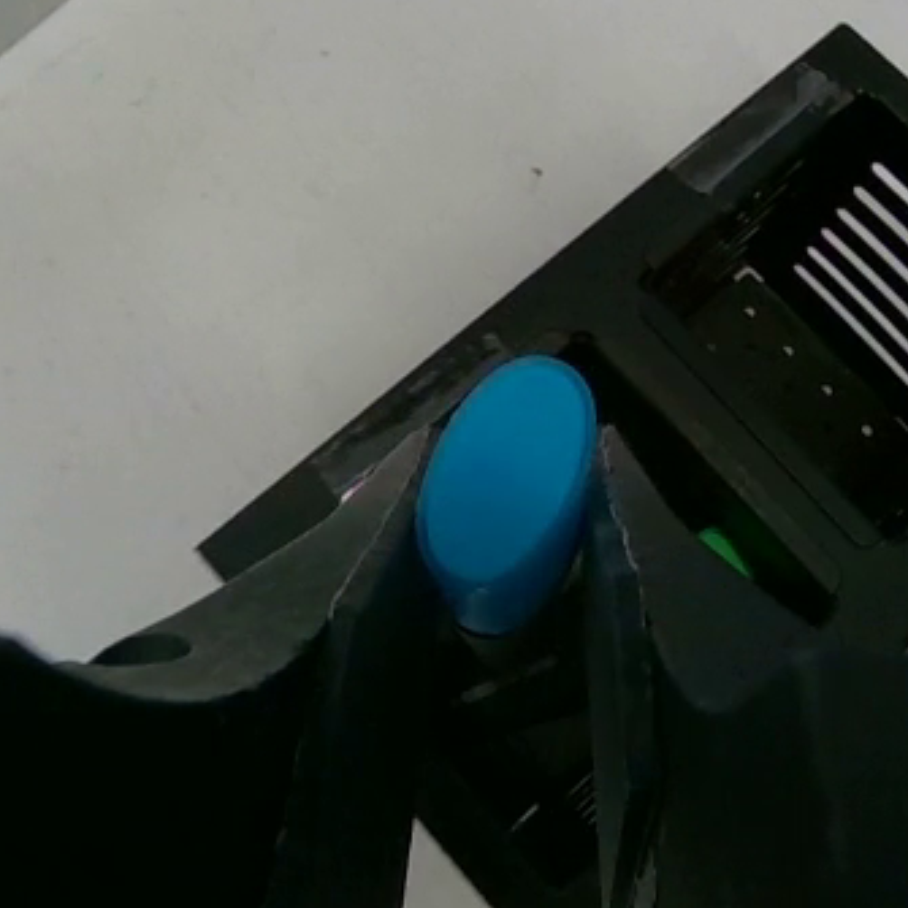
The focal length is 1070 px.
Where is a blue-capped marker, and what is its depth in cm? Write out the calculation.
Location: (508, 472)
Edge pixels: (480, 631), (525, 359)
Span in pixels = √((525 - 480)² + (631 - 359)²) = 276 px
Real span ≈ 3.2 cm
Depth = focal length · real span / span in pixels = 1070 · 3.2 / 276 = 12.4 cm
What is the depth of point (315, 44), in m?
0.381
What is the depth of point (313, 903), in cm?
7.3
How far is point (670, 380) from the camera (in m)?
0.217
